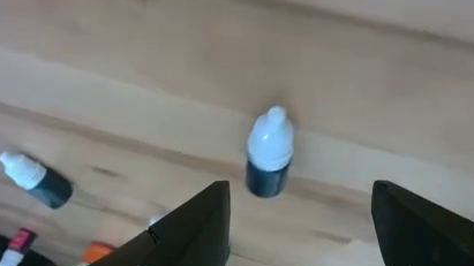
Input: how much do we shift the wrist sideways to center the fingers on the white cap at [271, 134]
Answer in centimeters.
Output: About 1 cm left, I think.
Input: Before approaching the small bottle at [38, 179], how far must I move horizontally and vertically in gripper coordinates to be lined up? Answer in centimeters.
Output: It's 16 cm left and 5 cm down in the gripper's frame.
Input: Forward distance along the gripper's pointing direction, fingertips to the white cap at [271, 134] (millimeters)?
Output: Close to 32 mm.
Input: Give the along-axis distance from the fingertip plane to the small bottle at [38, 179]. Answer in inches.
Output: Around 5 in forward.
